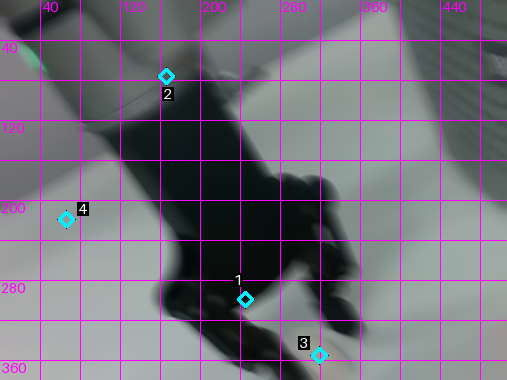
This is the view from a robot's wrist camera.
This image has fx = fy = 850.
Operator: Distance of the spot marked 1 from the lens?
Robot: 33.8 cm
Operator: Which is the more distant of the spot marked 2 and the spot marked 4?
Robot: the spot marked 4
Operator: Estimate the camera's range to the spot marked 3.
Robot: 40.7 cm
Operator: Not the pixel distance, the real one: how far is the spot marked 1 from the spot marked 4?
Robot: 35.8 cm
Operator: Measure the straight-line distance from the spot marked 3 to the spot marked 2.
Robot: 17.9 cm
